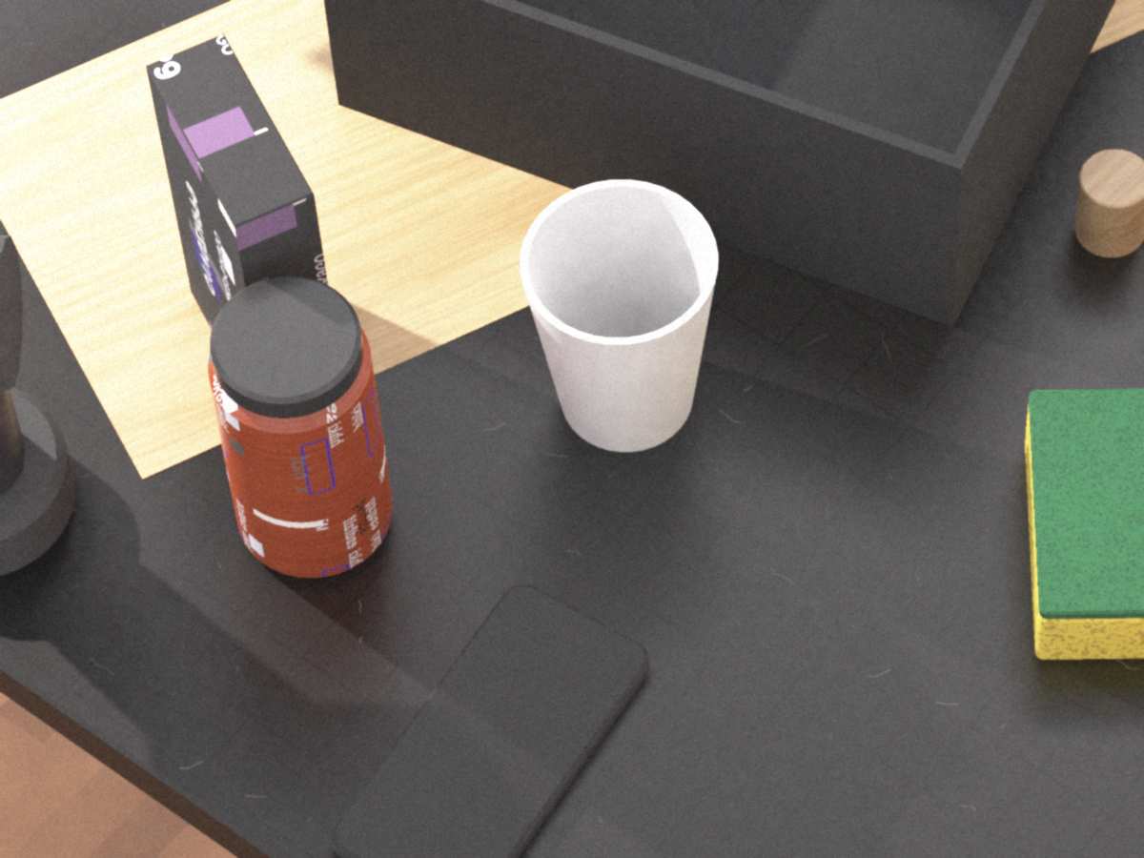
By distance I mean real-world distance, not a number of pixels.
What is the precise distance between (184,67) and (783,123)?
0.25 meters

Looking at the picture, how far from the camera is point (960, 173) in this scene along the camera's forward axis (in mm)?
1943

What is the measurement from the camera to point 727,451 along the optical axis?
2015mm

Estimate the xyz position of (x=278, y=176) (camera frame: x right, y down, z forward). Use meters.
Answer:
(-0.118, -0.102, 1.891)

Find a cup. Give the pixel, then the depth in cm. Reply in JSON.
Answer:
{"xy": [622, 290], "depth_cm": 201.5}

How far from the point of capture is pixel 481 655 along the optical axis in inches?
77.07

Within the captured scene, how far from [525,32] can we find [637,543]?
0.733ft

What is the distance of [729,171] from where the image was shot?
6.627ft

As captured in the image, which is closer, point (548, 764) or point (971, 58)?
point (548, 764)

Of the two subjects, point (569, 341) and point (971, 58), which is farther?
point (971, 58)

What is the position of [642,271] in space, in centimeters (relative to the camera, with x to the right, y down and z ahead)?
(3.0, -6.7, 200.4)

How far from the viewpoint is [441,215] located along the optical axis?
2.08 m

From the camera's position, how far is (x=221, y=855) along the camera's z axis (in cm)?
286.6

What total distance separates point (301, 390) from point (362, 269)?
0.684 ft

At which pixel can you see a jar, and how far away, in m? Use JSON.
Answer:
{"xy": [300, 426], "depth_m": 1.884}

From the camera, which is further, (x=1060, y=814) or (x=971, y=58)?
(x=971, y=58)

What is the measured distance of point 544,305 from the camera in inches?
77.97

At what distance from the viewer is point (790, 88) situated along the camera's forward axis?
6.922 ft

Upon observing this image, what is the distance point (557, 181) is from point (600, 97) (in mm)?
81
